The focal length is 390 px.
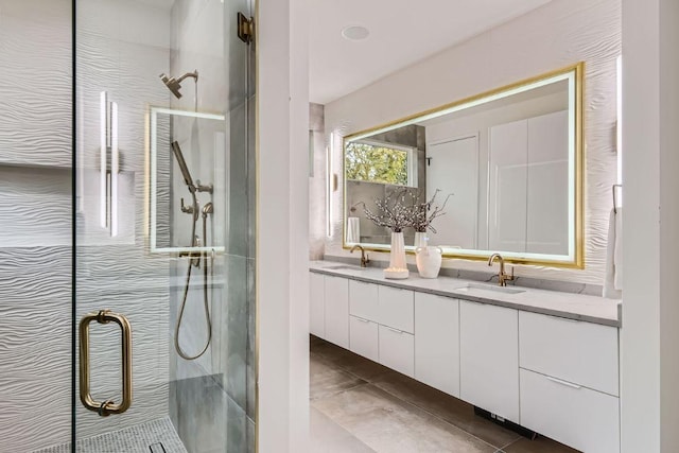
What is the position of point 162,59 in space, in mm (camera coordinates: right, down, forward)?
(-676, -638, 1493)

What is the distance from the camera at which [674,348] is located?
4.67ft

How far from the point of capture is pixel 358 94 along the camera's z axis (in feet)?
13.7

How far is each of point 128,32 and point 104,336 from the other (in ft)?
3.87

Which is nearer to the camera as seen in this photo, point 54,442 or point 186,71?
point 186,71

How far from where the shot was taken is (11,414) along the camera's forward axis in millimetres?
1953

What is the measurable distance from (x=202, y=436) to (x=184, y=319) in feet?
1.44

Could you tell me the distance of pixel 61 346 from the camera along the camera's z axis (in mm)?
2041

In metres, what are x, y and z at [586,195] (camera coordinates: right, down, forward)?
(1.47, -0.18, 2.33)

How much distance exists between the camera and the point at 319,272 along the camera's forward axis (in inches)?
148

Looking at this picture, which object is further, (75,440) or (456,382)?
(456,382)

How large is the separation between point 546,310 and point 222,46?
6.10 feet

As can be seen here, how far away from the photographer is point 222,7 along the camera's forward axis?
1.34 metres

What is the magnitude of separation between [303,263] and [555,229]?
1.89 metres

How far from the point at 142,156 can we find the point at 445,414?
2.28 m

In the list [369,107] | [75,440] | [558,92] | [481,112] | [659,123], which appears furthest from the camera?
[369,107]

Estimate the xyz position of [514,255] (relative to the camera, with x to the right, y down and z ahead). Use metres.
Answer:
(1.22, 0.20, 2.72)

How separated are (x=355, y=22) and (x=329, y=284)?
2.17m

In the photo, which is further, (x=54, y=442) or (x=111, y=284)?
(x=54, y=442)

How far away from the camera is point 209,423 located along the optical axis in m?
1.43

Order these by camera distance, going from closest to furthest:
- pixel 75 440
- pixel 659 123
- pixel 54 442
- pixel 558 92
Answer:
pixel 75 440, pixel 659 123, pixel 54 442, pixel 558 92

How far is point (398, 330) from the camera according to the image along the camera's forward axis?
2.80m

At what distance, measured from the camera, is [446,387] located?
2.45 meters
